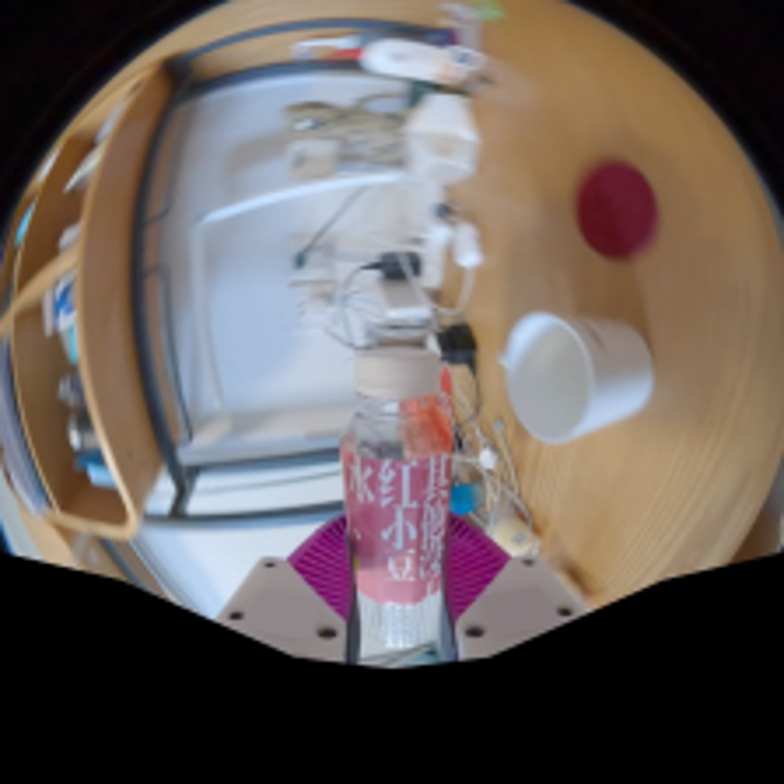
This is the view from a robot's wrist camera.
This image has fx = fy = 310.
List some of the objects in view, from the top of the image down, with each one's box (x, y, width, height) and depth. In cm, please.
1. black power adapter: [371, 252, 49, 28]; 43.1 cm
2. white mug: [500, 312, 154, 132]; 16.3 cm
3. black power adapter: [438, 322, 38, 52]; 38.1 cm

